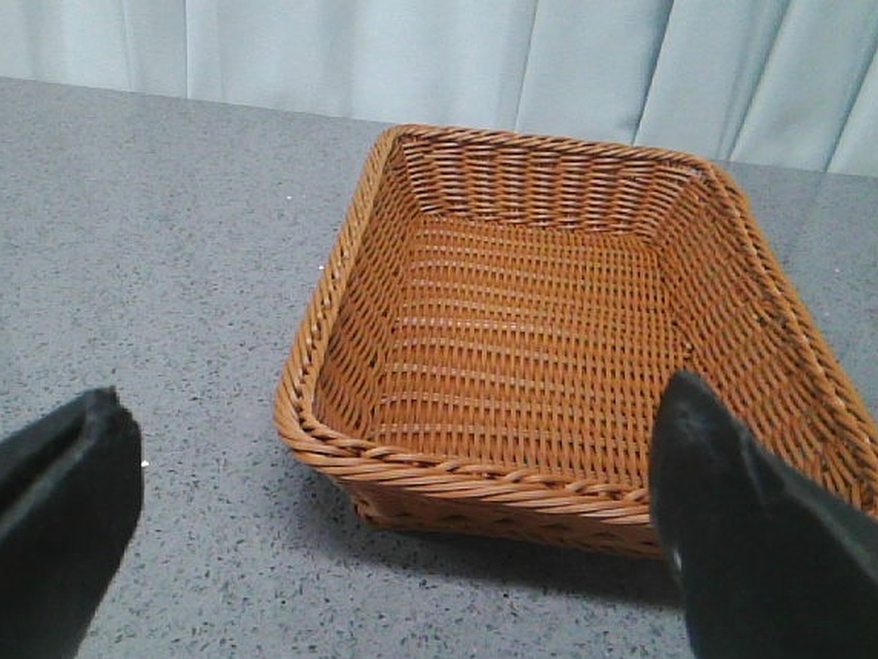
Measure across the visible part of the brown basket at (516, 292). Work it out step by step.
True size ~ 24.1 cm
Edge pixels: (306, 314), (843, 373)
Size in pixels = sqrt((843 - 306)**2 + (373 - 314)**2) = 540 px
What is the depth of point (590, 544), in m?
0.312
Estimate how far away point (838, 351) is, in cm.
46.7
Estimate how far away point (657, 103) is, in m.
0.695
